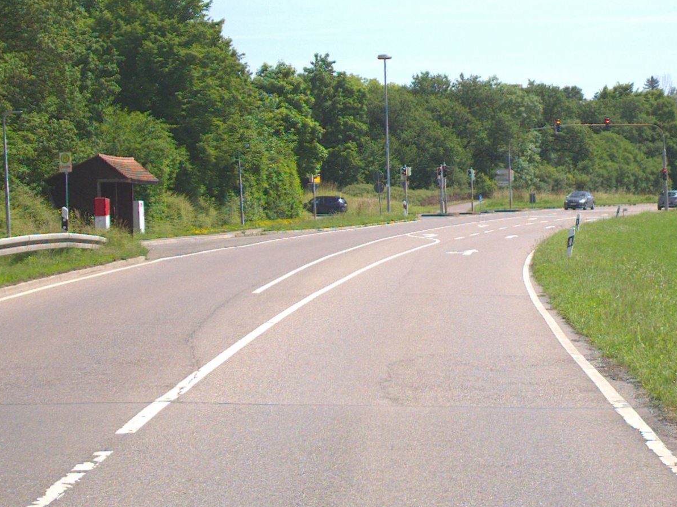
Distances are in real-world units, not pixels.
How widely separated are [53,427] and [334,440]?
1.99 meters

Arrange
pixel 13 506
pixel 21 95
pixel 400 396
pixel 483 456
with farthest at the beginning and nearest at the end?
pixel 21 95
pixel 400 396
pixel 483 456
pixel 13 506

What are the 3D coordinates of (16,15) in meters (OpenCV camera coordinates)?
(-11.40, -8.40, 69.18)

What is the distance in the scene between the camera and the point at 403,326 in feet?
76.2

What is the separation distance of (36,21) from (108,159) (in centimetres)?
564

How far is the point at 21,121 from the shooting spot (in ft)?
216

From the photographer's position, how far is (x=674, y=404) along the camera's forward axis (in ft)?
47.0

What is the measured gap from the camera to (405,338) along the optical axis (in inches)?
838

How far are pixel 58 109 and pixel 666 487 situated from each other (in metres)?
60.2

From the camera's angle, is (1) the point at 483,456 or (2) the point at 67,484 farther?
(1) the point at 483,456

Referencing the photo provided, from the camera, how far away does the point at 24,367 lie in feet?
57.3

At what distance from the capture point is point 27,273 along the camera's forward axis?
1288 inches

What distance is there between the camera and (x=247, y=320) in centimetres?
2385

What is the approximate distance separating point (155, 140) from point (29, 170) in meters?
18.0

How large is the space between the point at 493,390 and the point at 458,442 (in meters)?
3.42

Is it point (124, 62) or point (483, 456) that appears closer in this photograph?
point (483, 456)

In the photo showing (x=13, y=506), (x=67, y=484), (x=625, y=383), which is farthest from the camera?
(x=625, y=383)

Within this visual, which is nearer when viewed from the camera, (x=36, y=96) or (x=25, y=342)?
(x=25, y=342)

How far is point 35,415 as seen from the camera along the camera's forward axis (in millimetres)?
13573

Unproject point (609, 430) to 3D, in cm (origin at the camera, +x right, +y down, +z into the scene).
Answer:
(181, 118, 1295)

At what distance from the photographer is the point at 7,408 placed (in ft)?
46.0

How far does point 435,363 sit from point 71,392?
408cm

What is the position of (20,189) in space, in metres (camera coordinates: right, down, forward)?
(-10.63, -2.15, 65.35)
